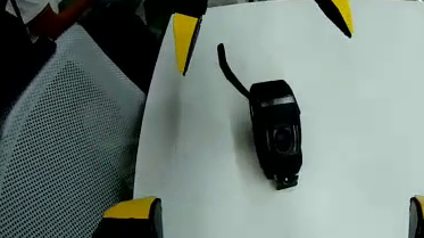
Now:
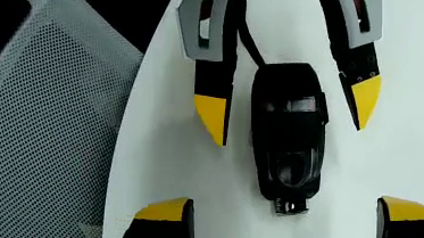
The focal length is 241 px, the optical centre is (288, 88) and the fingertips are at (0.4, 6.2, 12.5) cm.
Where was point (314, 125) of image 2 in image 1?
[293, 112]
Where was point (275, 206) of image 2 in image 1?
[274, 184]
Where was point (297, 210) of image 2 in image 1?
[290, 183]
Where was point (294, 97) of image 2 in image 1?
[278, 96]
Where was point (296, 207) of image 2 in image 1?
[289, 181]
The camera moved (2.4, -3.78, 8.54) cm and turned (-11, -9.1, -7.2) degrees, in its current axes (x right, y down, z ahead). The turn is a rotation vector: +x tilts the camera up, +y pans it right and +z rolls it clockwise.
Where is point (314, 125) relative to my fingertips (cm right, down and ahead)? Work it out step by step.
Same point in image 1: (293, 112)
Lens distortion: small
Corrected for the turn = (293, 112) rotated by (11, 9.1, 7.2) degrees = (332, 69)
Disparity in y = 69 - 125 = -56 px
Pixels from centre = 69 - 88 = -19 px
Depth = (focal length * move down - pixels from centre * move ahead) / disparity = (241 * (-3.78) - (-19) * 8.54) / (-56) = (-910.98 - (-162.26)) / (-56) = -748.72 / (-56) = 13.4 cm
Right of the camera = (x - centre x) * depth / focal length = (314 - 288) * 13.4 / 241 = 1.4 cm
Down from the camera = (y - centre y) * depth / focal length = (125 - 88) * 13.4 / 241 = 2.1 cm
From the fingertips = (right, down, depth) - fingertips = (1.4, 2.1, 13.4) - (0.4, 6.2, 12.5) = (1.0, -4.1, 0.9) cm
Would closing now pinch that exact spot? no
